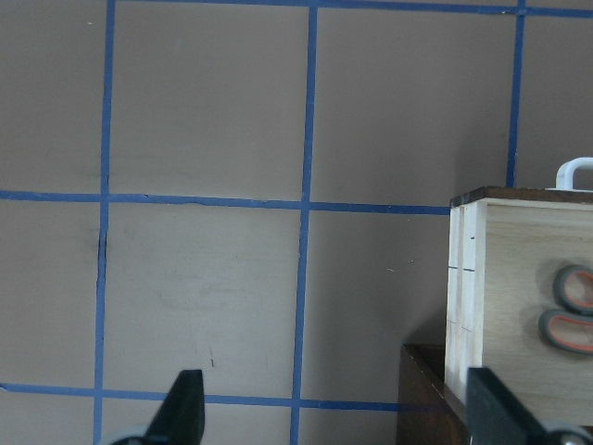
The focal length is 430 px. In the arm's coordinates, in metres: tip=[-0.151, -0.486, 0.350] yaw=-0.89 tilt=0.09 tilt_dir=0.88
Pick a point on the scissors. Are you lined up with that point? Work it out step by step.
Scissors: at (567, 329)
Going straight down, the gripper lands at: (314, 265)
Offset right in the picture ~ 0.226 m
Offset up in the picture ~ -0.044 m
Picture right, in the arm's axes = (cos(yaw), sin(yaw)) = (cos(-0.89), sin(-0.89)) = (0.629, -0.777)
Picture up, in the arm's axes = (-sin(yaw), cos(yaw)) = (0.777, 0.629)
Move = offset right * picture right + offset up * picture up = 0.226 * (0.629, -0.777) + (-0.044) * (0.777, 0.629) = (0.108, -0.203) m
Goal = tip + move = (-0.151, -0.486) + (0.108, -0.203) = (-0.043, -0.689) m
Length of the move = sqrt(0.108**2 + (-0.203)**2) = 0.230 m
Lined up (within 0.02 m)? 0.230 >= 0.02, so no
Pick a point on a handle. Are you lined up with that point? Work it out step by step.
Handle: at (565, 176)
Going straight down, the gripper lands at: (314, 265)
Offset right in the picture ~ 0.212 m
Offset up in the picture ~ 0.092 m
Picture right, in the arm's axes = (cos(yaw), sin(yaw)) = (cos(-0.89), sin(-0.89)) = (0.629, -0.777)
Picture up, in the arm's axes = (-sin(yaw), cos(yaw)) = (0.777, 0.629)
Move = offset right * picture right + offset up * picture up = 0.212 * (0.629, -0.777) + 0.092 * (0.777, 0.629) = (0.205, -0.107) m
Goal = tip + move = (-0.151, -0.486) + (0.205, -0.107) = (0.054, -0.593) m
Length of the move = sqrt(0.205**2 + (-0.107)**2) = 0.231 m
Lined up (within 0.02 m)? 0.231 >= 0.02, so no
